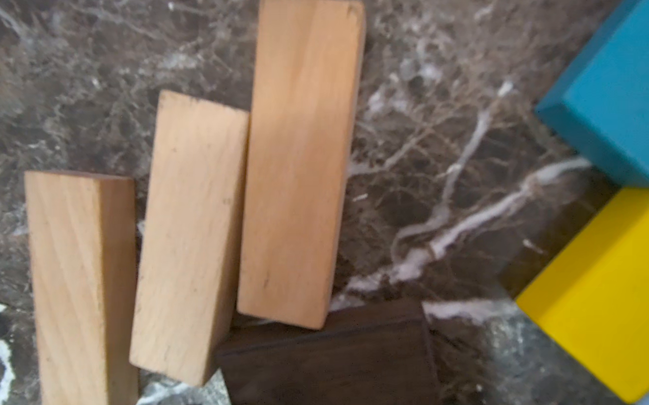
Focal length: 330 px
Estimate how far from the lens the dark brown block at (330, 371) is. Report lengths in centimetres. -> 8.6 cm.
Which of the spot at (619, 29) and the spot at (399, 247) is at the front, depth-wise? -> The spot at (619, 29).
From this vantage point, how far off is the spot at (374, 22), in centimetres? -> 9.1 cm.
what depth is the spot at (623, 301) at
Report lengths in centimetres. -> 7.2 cm.
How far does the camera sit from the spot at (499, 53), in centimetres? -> 8.7 cm.
